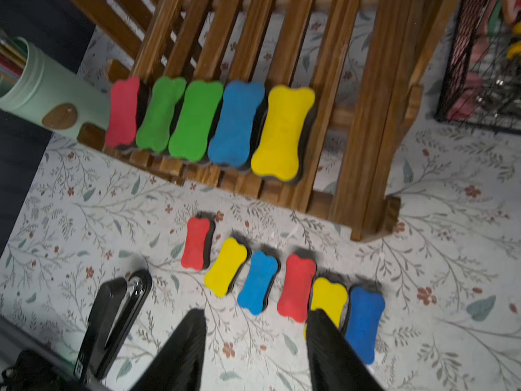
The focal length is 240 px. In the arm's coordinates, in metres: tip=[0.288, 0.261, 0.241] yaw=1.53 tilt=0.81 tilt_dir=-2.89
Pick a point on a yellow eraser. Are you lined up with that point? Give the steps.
Yellow eraser: pixel (218, 280)
Going straight down, the gripper lands at: (310, 283)
Error right in the picture ≈ -0.124 m
Error up in the picture ≈ 0.001 m
Picture right, in the arm's axes = (cos(yaw), sin(yaw)) = (cos(1.53), sin(1.53)) = (0.041, 0.999)
Picture up, in the arm's axes = (-sin(yaw), cos(yaw)) = (-0.999, 0.041)
Move = error right * picture right + error up * picture up = -0.124 * (0.041, 0.999) + 0.001 * (-0.999, 0.041) = (-0.006, -0.124) m
New position = tip + move = (0.288, 0.261) + (-0.006, -0.124) = (0.282, 0.137) m
Distance to move = sqrt((-0.006)^2 + (-0.124)^2) = 0.124 m
Lined up (within 0.02 m)? 0.124 >= 0.02, so no
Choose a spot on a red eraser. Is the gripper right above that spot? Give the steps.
Red eraser: pixel (300, 273)
Going straight down, the gripper lands at: (310, 283)
Error right in the picture ≈ -0.012 m
Error up in the picture ≈ 0.012 m
Picture right, in the arm's axes = (cos(yaw), sin(yaw)) = (cos(1.53), sin(1.53)) = (0.041, 0.999)
Picture up, in the arm's axes = (-sin(yaw), cos(yaw)) = (-0.999, 0.041)
Move = error right * picture right + error up * picture up = -0.012 * (0.041, 0.999) + 0.012 * (-0.999, 0.041) = (-0.012, -0.011) m
New position = tip + move = (0.288, 0.261) + (-0.012, -0.011) = (0.276, 0.250) m
Distance to move = sqrt((-0.012)^2 + (-0.011)^2) = 0.016 m
Lined up (within 0.02 m)? 0.016 < 0.02, so yes
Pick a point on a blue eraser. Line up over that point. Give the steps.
Blue eraser: pixel (253, 298)
Going straight down, the gripper lands at: (310, 283)
Error right in the picture ≈ -0.074 m
Error up in the picture ≈ -0.018 m
Picture right, in the arm's axes = (cos(yaw), sin(yaw)) = (cos(1.53), sin(1.53)) = (0.041, 0.999)
Picture up, in the arm's axes = (-sin(yaw), cos(yaw)) = (-0.999, 0.041)
Move = error right * picture right + error up * picture up = -0.074 * (0.041, 0.999) + (-0.018) * (-0.999, 0.041) = (0.015, -0.075) m
New position = tip + move = (0.288, 0.261) + (0.015, -0.075) = (0.303, 0.186) m
Distance to move = sqrt(0.015^2 + (-0.075)^2) = 0.076 m
Already lined up (within 0.02 m)? 0.076 >= 0.02, so no
